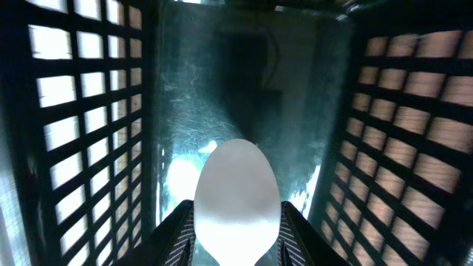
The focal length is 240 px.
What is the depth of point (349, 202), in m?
0.118
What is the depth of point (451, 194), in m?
0.071
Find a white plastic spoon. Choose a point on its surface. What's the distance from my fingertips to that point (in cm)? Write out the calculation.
Where the fingertips would meet: pixel (233, 220), depth ≈ 9.5 cm
White plastic spoon: pixel (237, 202), depth ≈ 9.3 cm
Forward = object depth - fingertip depth = 9.3 - 9.5 = -0.2 cm
Right of the fingertips ≈ 0.1 cm
Down from the fingertips ≈ -0.7 cm
Straight-line distance = √(forward² + right² + down²) = √((-0.2)² + 0.1² + (-0.7)²) = 0.7 cm
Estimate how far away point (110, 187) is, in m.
0.101
